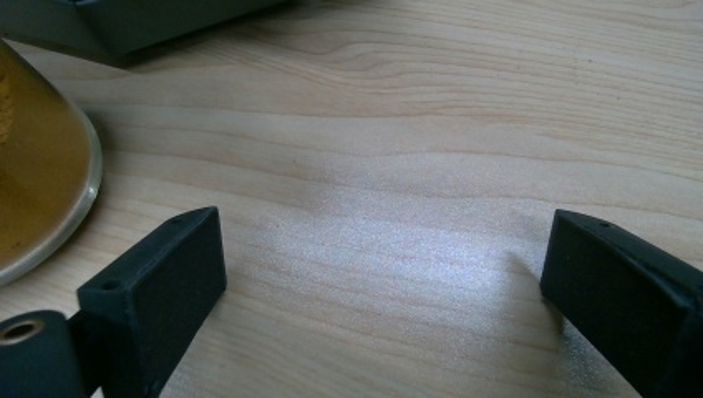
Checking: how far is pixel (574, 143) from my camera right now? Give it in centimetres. 9.2 cm
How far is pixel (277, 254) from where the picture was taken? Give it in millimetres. 81 mm
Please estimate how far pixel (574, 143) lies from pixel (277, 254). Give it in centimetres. 8.0 cm
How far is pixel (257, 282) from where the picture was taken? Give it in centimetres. 7.8 cm
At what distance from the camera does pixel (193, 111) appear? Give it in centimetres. 9.7 cm
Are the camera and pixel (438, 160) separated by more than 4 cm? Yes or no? yes
